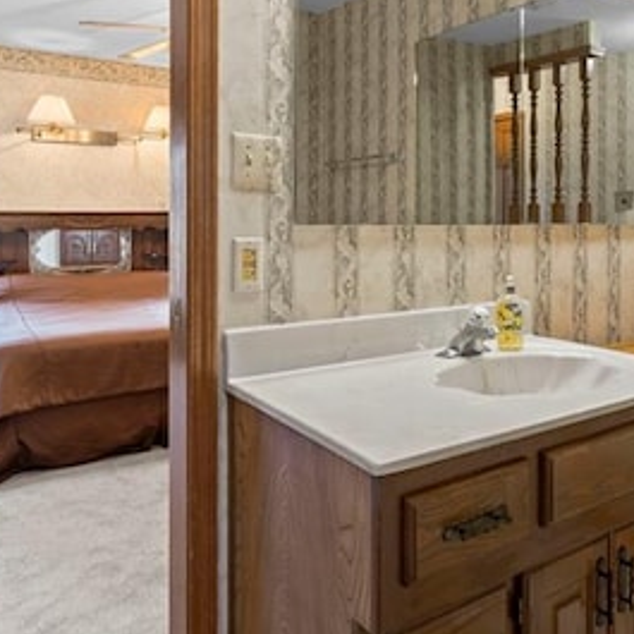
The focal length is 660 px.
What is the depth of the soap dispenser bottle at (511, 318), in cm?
172.0
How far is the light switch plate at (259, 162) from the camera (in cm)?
144.0
